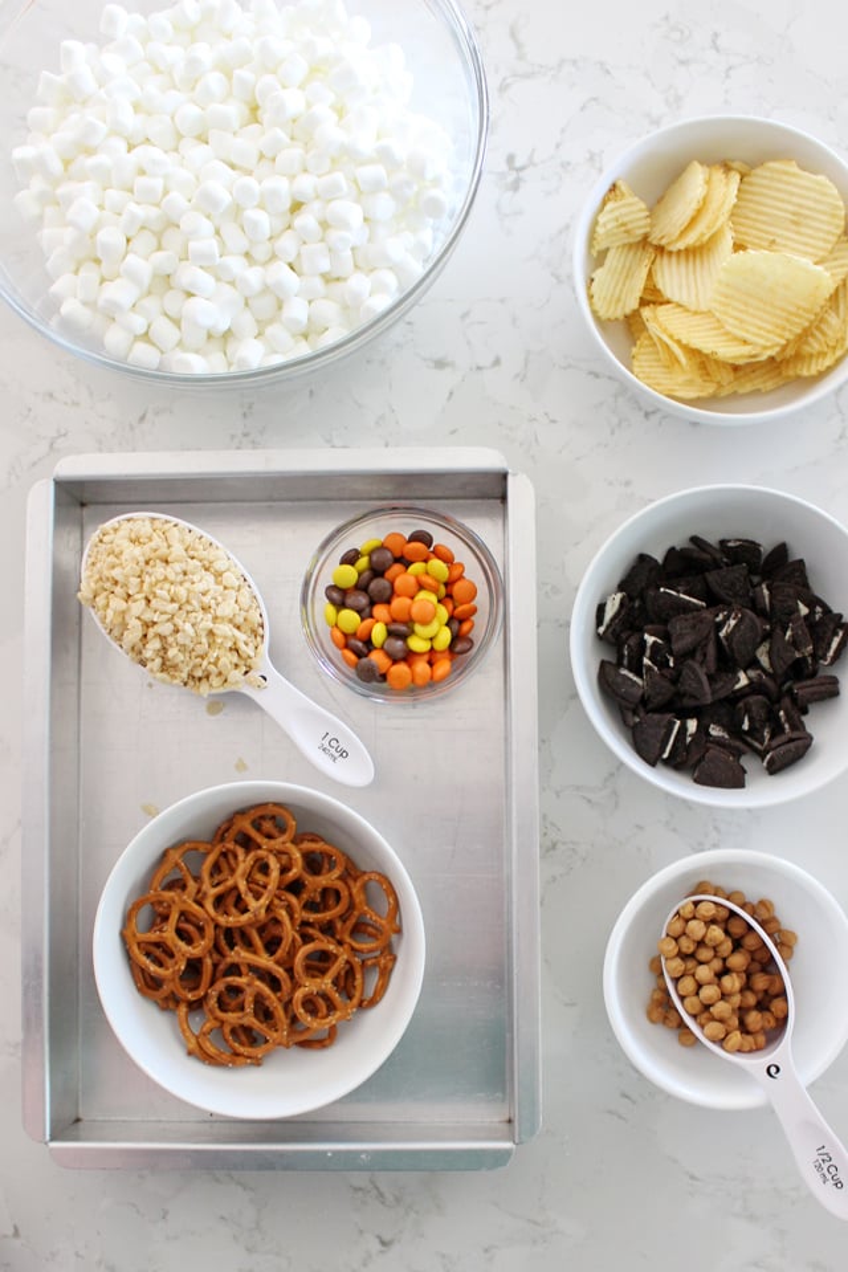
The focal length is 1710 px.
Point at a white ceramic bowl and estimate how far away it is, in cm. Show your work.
Pixel: (281, 1067)
Edge pixels: (217, 786), (286, 1114)
Size in the image = sqrt((286 - 217)**2 + (1114 - 786)**2) = 335 px
Real size ~ 15.9 cm
Distance = focal length * real size / size in the image = 1710 * 15.9 / 335 = 81.2 cm
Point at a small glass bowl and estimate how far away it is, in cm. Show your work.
Pixel: (407, 526)
Edge pixels: (301, 614), (500, 577)
Size in the image = sqrt((500 - 301)**2 + (614 - 577)**2) = 202 px
Real size ~ 10.1 cm
Distance = focal length * real size / size in the image = 1710 * 10.1 / 202 = 85.5 cm
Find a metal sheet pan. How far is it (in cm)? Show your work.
Pixel: (187, 750)
Edge pixels: (235, 453), (330, 1164)
Size in the image = sqrt((330 - 235)**2 + (1164 - 453)**2) = 717 px
Real size ~ 35.5 cm
Distance = focal length * real size / size in the image = 1710 * 35.5 / 717 = 84.7 cm
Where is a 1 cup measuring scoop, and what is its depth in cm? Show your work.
Pixel: (236, 628)
Edge pixels: (98, 530), (371, 779)
Size in the image = sqrt((371 - 98)**2 + (779 - 530)**2) = 369 px
Real size ~ 17.9 cm
Distance = focal length * real size / size in the image = 1710 * 17.9 / 369 = 83.0 cm
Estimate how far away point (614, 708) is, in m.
0.841
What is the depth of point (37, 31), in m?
0.849
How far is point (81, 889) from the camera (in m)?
0.853
